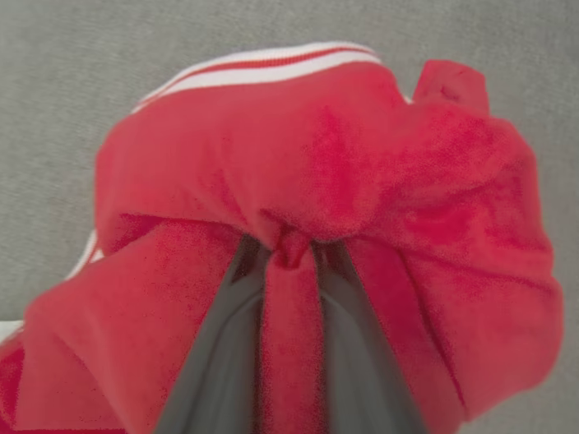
(1) Depth comparison between the surface at column 573, row 178 and the surface at column 16, row 17: which is farther?
Solution: The surface at column 16, row 17.
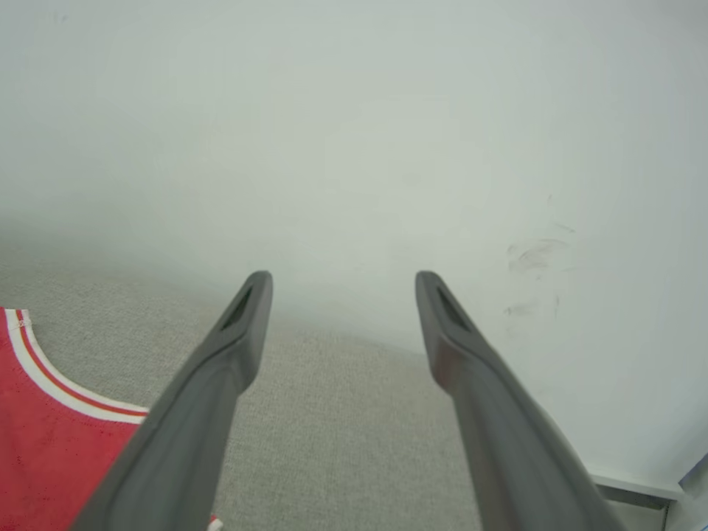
(2) Depth comparison between the pale wall at pixel column 341, row 110 and the surface at column 293, row 358: which is farther?
Solution: The pale wall at pixel column 341, row 110.
